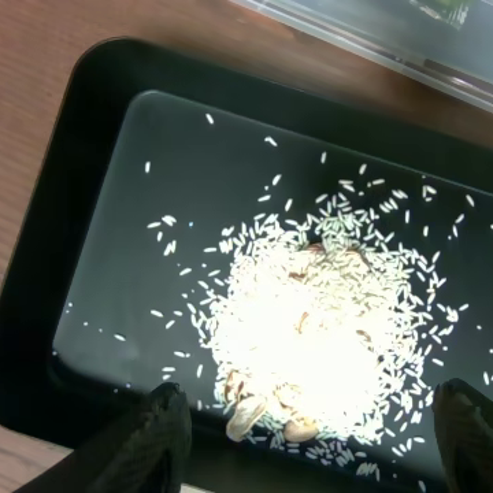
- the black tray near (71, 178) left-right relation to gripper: left
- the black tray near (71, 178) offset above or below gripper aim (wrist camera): up by 0.3 inches
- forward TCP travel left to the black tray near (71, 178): 5.5 inches
